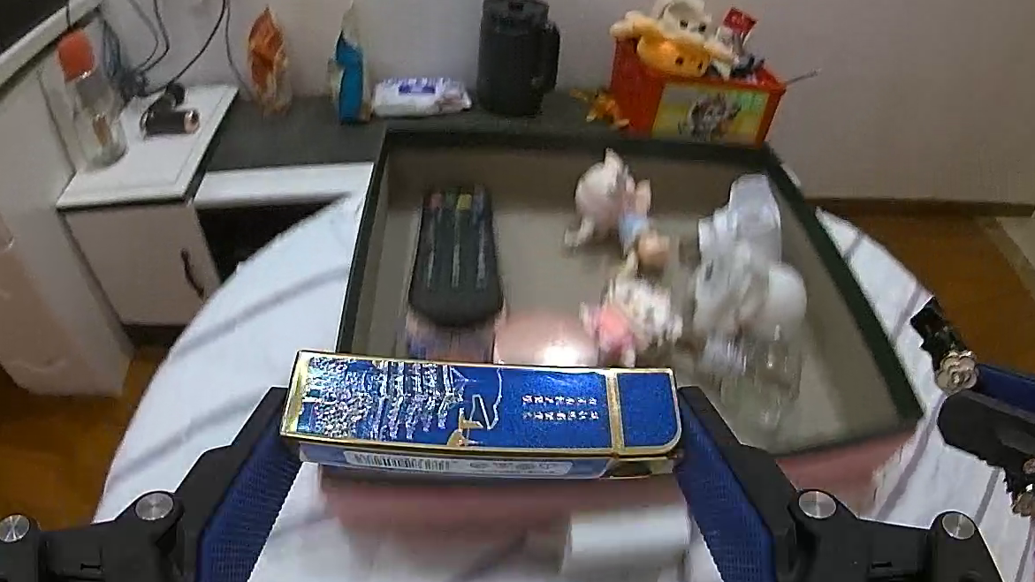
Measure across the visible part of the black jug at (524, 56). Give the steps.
Real size ≈ 15.4 cm
Edges: (479, 53), (558, 59)
Apparent size = √((558 − 479)² + (59 − 53)²) = 79 px
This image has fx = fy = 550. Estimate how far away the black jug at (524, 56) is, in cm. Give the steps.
Depth = focal length × real size ÷ apparent size = 550 × 15.4 ÷ 79 = 107.2 cm
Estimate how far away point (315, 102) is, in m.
1.100
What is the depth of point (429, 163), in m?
0.362
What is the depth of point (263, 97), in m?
1.018
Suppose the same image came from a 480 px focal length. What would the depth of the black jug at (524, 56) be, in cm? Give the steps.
Depth = focal length × real size ÷ apparent size = 480 × 15.4 ÷ 79 = 93.6 cm
